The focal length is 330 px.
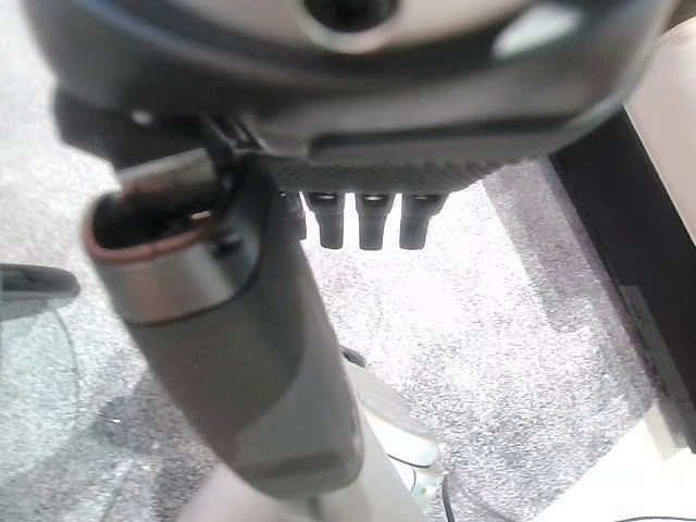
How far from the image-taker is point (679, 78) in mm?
380

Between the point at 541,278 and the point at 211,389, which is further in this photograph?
the point at 541,278

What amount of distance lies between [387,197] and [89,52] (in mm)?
100

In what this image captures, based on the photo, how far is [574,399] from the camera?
62.7cm

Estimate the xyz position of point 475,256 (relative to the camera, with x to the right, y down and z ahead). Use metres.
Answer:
(0.247, -0.029, 0.633)

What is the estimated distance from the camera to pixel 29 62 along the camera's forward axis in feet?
2.00

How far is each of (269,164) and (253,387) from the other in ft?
0.15

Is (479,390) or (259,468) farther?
(479,390)

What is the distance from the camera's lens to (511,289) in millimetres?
635

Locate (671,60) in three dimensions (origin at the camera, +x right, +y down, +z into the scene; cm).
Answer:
(38.2, -24.8, 38.1)

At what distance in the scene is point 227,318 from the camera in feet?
0.20

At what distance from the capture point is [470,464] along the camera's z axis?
0.59 metres

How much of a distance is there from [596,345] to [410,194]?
732 millimetres

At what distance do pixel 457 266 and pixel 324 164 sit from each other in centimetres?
60.1

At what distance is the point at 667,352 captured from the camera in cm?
59.2

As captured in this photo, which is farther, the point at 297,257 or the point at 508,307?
the point at 508,307

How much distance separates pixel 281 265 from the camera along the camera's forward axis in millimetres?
65

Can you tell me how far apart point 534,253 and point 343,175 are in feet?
2.23

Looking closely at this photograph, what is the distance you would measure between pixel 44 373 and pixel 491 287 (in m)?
0.78

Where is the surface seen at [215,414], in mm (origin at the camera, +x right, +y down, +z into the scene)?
(-29, 32, 74)

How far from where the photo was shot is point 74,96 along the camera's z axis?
49 mm
